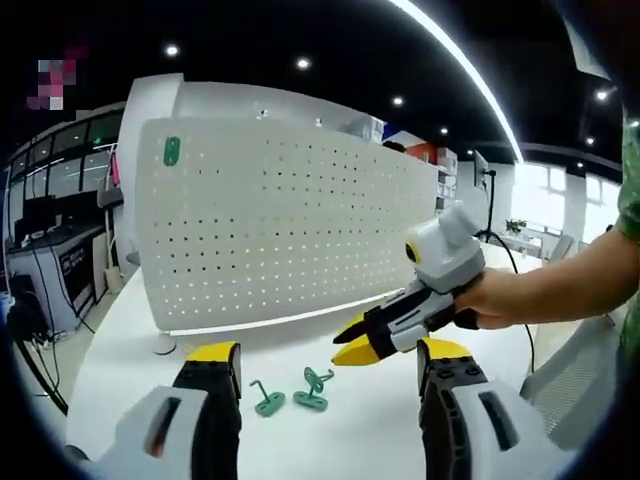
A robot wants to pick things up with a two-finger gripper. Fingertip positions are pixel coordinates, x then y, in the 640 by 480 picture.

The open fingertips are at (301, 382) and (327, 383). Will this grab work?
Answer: Yes

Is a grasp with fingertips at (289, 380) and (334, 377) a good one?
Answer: Yes

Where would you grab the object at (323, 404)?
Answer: [[292, 385], [332, 394]]

